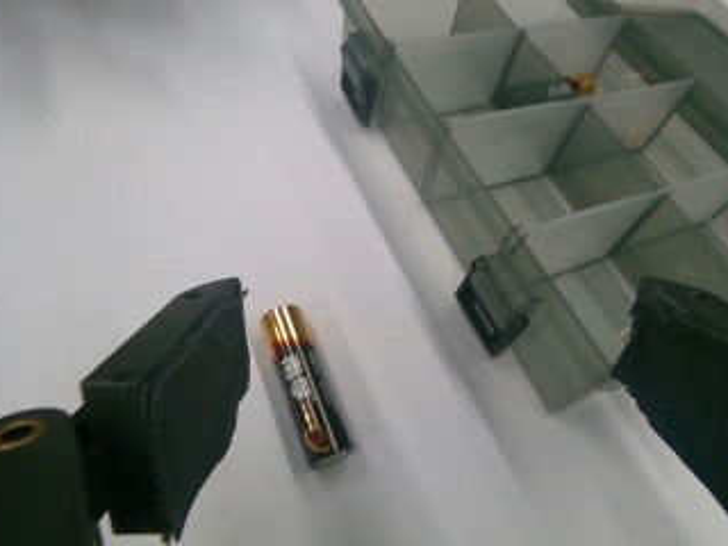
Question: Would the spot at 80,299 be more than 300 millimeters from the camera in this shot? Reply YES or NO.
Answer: NO.

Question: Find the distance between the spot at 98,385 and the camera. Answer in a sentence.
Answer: From the lens, the spot at 98,385 is about 62 millimeters away.

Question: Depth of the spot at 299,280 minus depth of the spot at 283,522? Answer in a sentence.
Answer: Compared with the spot at 283,522, the spot at 299,280 is farther from the lens by 41 millimeters.

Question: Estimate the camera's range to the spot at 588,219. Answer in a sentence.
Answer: In this image, the depth of the spot at 588,219 is roughly 158 millimeters.

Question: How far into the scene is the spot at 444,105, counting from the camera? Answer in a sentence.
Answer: The range from the camera to the spot at 444,105 is 231 millimeters.

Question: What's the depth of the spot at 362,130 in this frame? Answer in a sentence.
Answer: The spot at 362,130 has a depth from the camera of 227 millimeters.

